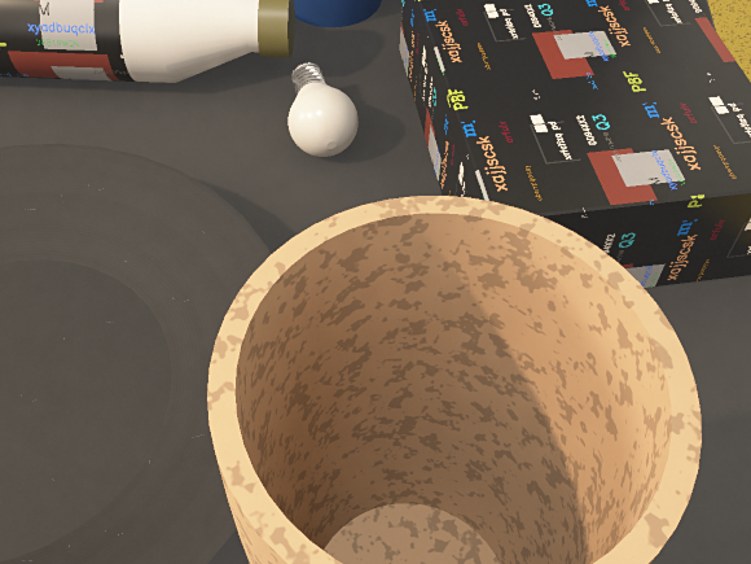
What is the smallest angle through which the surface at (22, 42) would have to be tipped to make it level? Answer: About 77°.
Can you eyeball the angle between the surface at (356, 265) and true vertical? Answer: About 0°.
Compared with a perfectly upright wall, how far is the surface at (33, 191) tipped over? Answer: About 63°.
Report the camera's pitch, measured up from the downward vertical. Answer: About 37°.
